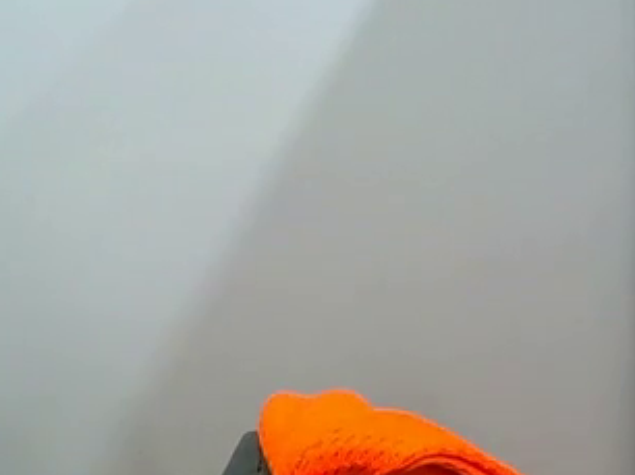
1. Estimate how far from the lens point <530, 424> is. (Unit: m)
around 0.843 m
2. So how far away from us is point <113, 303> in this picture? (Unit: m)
around 0.718 m
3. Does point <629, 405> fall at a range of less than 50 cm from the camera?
no
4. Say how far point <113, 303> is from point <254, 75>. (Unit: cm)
around 23.8 cm
